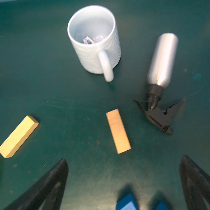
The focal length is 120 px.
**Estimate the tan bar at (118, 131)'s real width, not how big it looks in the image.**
0.026 m.

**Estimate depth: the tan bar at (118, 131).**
0.225 m.

